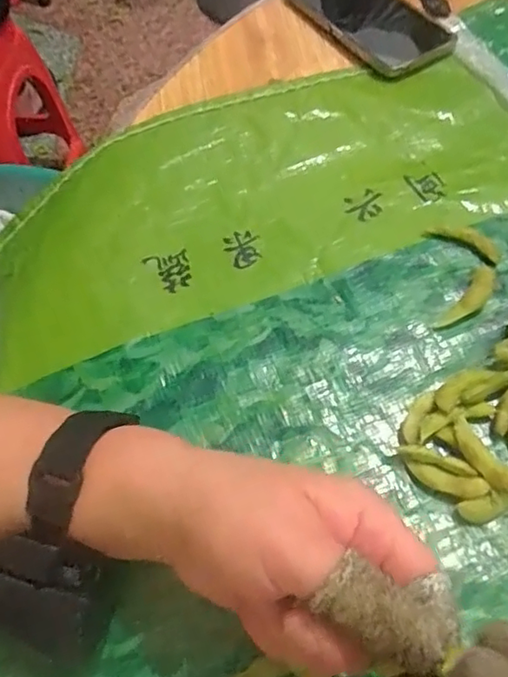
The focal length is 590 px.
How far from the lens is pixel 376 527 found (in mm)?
220

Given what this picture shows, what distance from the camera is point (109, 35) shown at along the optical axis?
1.865 meters

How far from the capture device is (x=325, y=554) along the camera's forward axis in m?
0.200

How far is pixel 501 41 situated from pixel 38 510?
0.508 metres

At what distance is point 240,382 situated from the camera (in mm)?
346

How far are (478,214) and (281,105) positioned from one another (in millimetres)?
178

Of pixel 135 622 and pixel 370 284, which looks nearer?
pixel 135 622

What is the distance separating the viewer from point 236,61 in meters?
0.515

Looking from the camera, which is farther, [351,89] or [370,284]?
[351,89]

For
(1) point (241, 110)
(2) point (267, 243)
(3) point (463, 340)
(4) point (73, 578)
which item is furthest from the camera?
(1) point (241, 110)

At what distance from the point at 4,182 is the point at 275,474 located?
558 millimetres

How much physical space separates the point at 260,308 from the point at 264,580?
0.197 m

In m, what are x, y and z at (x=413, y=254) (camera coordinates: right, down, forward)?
(0.106, -0.056, 0.392)

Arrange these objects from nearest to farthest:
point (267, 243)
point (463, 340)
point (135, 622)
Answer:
point (135, 622) < point (463, 340) < point (267, 243)

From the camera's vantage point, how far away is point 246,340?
1.186 feet

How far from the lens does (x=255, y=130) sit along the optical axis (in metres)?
0.455

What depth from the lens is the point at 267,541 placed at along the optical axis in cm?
20.7

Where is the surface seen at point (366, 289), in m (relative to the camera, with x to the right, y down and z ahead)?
(0.072, -0.031, 0.378)

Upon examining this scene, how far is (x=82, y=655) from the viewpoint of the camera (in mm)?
279

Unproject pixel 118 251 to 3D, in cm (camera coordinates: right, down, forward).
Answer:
(-9.3, -6.0, 40.4)

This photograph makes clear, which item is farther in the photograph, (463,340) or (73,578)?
(463,340)

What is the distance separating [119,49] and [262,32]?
1.505m

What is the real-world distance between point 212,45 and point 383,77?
0.150 meters
